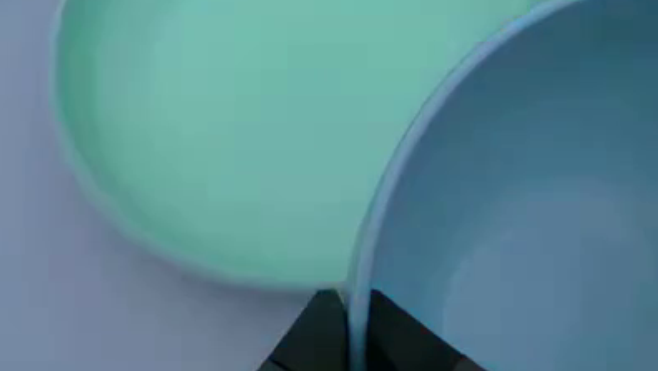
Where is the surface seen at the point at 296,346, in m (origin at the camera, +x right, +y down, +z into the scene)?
(-0.005, 0.024, 0.078)

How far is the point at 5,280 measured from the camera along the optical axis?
9.63 inches

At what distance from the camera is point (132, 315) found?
238mm

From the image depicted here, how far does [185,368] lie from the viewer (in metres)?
0.23

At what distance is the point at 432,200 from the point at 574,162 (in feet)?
0.13

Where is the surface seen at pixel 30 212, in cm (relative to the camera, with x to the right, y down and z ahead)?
(-14.8, 1.3, 25.7)

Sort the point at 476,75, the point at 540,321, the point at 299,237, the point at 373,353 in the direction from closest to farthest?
1. the point at 373,353
2. the point at 476,75
3. the point at 540,321
4. the point at 299,237

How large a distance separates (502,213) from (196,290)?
15.3 cm

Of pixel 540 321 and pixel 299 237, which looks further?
pixel 299 237

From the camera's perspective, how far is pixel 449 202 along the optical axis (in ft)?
0.42

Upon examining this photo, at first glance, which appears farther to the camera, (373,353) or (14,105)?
(14,105)

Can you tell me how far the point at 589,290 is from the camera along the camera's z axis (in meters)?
0.14

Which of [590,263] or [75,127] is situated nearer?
[590,263]

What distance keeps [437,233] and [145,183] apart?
0.16 metres

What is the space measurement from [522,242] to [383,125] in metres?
0.14

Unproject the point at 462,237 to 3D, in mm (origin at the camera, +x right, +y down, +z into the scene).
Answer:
(32, 13, 133)

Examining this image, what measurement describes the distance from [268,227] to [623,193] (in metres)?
0.14

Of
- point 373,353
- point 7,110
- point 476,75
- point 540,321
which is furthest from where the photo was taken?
point 7,110

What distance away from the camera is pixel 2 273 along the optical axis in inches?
9.68

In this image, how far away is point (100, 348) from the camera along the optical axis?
0.23 m

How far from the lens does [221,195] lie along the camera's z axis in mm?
248

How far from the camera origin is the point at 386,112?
26.8cm

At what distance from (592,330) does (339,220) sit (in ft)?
0.42
